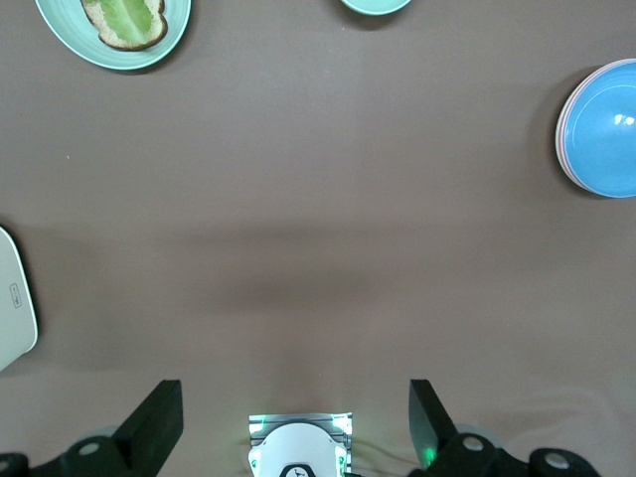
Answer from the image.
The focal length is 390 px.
What's the depth of the surface at (381, 375) in this frame? Measure in mm. No need to be exact. Digits only.

705

I need to know which of the surface at (389, 354) and the surface at (290, 112) is farther from the camera.

surface at (389, 354)

What's the depth of the surface at (202, 301) in this frame? Measure in mm. No need to be exact. Digits only.

647

Give me the depth of the surface at (77, 421). Measure in mm. No need to be exact. Digits only.

699

